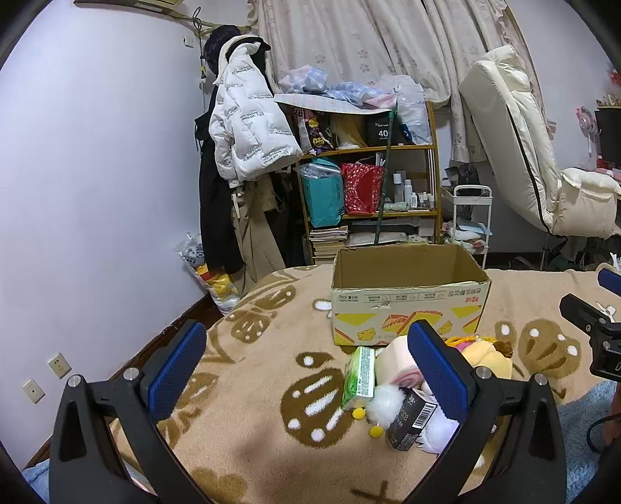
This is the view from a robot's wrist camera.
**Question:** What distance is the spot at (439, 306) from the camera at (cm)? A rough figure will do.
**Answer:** 30 centimeters.

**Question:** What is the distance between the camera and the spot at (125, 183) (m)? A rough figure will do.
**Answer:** 0.84 meters.

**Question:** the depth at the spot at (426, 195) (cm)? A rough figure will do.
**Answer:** 110 centimeters.

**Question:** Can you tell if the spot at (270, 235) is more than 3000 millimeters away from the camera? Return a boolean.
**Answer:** False

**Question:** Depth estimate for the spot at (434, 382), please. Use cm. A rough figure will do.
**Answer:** 7 centimeters.

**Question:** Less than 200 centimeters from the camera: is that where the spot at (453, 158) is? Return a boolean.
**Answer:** True

